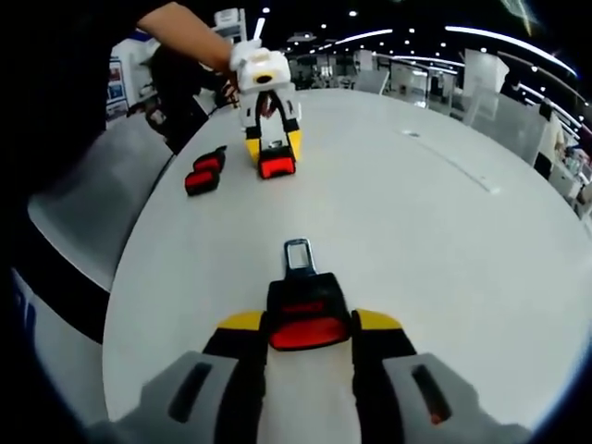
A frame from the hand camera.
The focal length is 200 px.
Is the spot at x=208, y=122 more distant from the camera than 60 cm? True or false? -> true
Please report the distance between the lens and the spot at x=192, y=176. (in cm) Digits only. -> 24.8
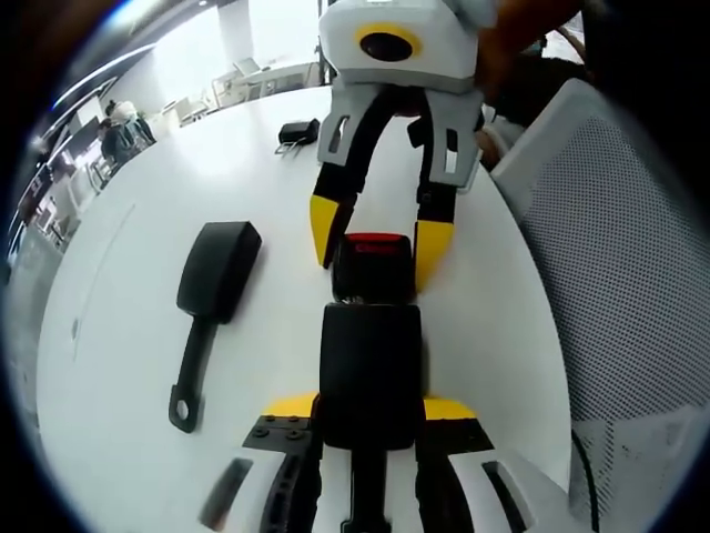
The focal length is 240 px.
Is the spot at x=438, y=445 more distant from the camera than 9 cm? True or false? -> false
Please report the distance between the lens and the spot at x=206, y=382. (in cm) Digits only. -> 12.1
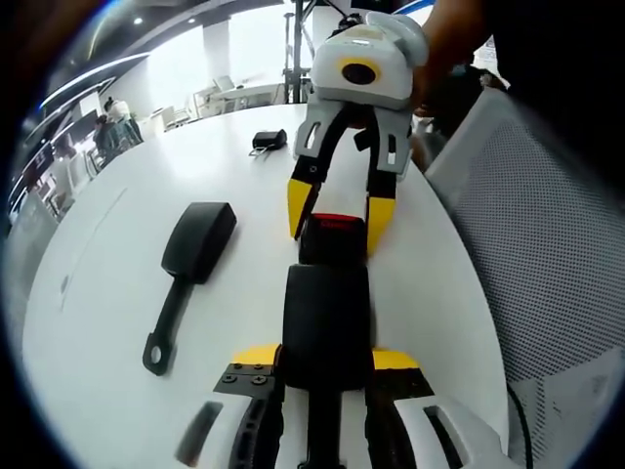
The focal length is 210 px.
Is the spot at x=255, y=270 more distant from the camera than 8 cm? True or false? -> true
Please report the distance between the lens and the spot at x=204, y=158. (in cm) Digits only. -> 29.2
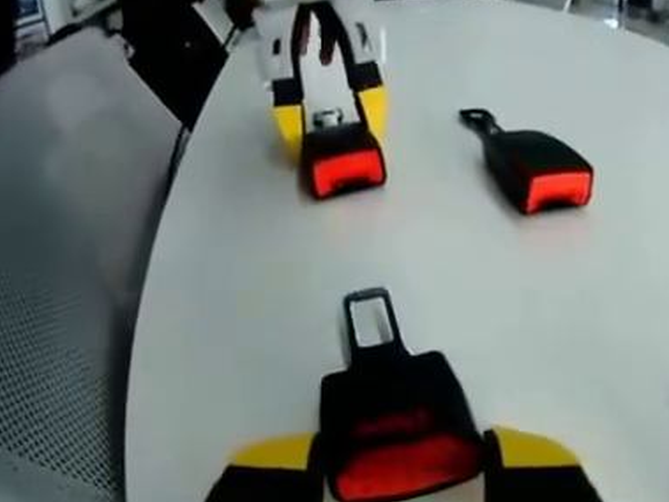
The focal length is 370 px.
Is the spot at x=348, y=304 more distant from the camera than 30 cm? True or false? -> false
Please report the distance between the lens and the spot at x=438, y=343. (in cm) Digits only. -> 14.6
